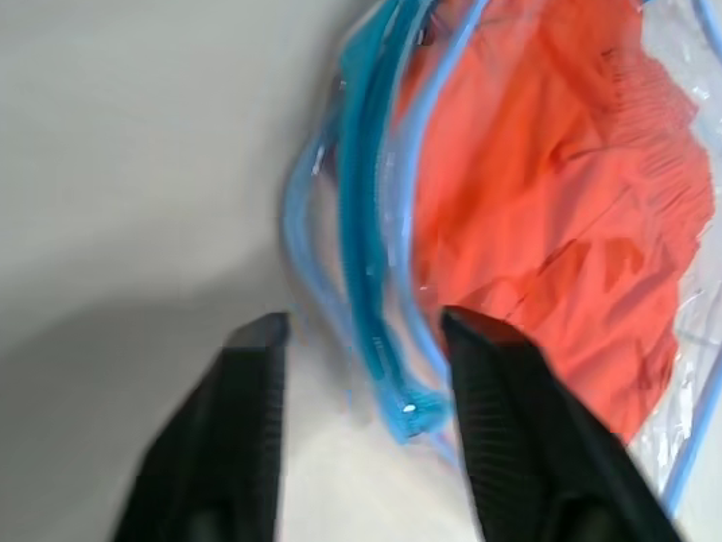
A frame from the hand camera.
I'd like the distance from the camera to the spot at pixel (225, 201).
Its depth is about 108 millimeters.
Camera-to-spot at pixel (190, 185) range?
The spot at pixel (190, 185) sits about 104 millimeters away.
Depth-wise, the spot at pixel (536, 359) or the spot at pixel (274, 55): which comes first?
The spot at pixel (536, 359) is closer to the camera.
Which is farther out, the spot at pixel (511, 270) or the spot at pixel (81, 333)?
The farther one is the spot at pixel (511, 270).
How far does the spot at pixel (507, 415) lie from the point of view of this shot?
The camera is 70 millimeters from the spot at pixel (507, 415).
